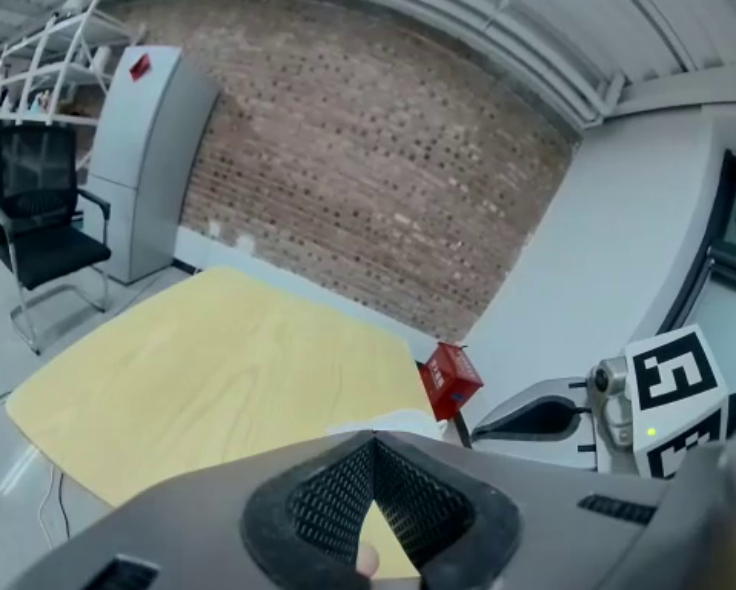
the red crate at 449,378 camera range:
1.10 meters
point 211,220 camera range:
1.53 meters
point 223,461 camera range:
0.18 meters
point 248,168 camera range:
1.42 meters
point 404,175 camera range:
1.47 meters
point 513,430 camera range:
0.16 meters
estimated depth of point 395,185:
1.49 meters
